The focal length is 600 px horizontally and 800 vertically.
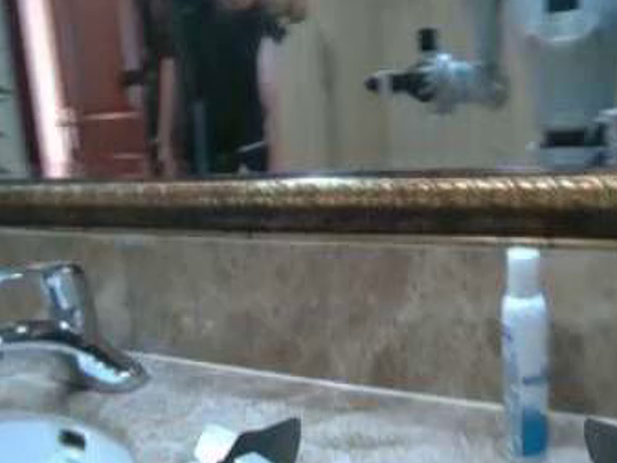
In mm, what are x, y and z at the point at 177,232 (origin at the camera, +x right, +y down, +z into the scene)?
(-159, 1, 782)

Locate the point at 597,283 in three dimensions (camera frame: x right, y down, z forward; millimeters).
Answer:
(262, 36, 508)

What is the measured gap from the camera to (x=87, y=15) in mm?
2519

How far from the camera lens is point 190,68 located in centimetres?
175.9

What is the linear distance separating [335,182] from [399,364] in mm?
160

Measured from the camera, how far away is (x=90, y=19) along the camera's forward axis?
2.52 metres

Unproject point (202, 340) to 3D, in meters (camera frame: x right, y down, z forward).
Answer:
(-0.128, 0.103, 0.782)

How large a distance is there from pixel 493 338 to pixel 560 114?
0.83m

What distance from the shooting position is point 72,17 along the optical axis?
2.55 m

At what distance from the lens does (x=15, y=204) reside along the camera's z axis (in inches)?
36.22

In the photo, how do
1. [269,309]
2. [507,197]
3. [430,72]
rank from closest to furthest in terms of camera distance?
[507,197] → [269,309] → [430,72]

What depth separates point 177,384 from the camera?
74.6 centimetres

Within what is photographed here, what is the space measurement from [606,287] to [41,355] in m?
0.62

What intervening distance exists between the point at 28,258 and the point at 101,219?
17.0cm

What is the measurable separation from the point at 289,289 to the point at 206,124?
1149mm

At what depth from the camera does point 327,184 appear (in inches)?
25.13

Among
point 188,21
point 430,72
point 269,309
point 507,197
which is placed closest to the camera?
point 507,197

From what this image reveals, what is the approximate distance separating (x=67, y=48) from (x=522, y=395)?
246.6 centimetres

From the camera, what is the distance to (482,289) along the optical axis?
0.57 metres

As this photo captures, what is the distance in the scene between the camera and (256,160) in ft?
6.12

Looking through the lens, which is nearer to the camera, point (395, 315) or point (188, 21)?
point (395, 315)

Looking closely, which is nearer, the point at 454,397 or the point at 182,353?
the point at 454,397

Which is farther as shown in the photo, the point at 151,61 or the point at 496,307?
the point at 151,61
